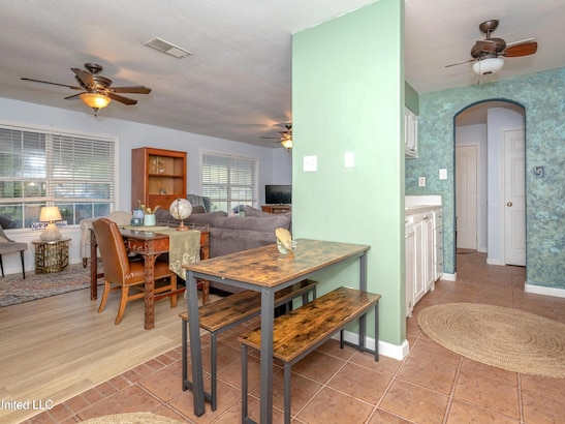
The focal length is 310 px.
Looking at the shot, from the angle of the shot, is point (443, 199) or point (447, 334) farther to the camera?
point (443, 199)

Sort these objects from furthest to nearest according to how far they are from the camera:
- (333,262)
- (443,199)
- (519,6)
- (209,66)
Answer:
1. (443,199)
2. (209,66)
3. (519,6)
4. (333,262)

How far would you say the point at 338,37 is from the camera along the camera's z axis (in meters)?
2.24

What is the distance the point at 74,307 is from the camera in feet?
10.4

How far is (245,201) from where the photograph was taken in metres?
8.53

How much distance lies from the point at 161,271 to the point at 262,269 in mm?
1799

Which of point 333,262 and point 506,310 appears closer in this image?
point 333,262

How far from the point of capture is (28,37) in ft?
9.05

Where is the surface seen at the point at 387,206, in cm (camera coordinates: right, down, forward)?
(73, -4, 206)

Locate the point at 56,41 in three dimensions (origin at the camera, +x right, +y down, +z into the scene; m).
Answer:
(-2.00, -1.51, 2.82)

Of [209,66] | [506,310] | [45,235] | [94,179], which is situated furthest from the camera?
[94,179]

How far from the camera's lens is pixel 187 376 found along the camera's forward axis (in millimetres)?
1872

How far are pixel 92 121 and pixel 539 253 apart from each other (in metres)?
6.82

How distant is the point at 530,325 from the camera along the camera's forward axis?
2446mm

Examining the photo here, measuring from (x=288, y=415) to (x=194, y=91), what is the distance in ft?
13.0

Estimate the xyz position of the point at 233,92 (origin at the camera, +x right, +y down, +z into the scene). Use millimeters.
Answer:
(-647, -1617, 4183)

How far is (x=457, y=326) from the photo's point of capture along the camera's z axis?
2491 millimetres

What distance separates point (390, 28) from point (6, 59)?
371 centimetres

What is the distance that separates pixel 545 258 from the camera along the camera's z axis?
10.8ft

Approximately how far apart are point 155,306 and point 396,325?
2.36 metres

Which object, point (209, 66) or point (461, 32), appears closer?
point (461, 32)

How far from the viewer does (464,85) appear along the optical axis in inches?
144

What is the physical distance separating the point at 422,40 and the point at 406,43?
14cm
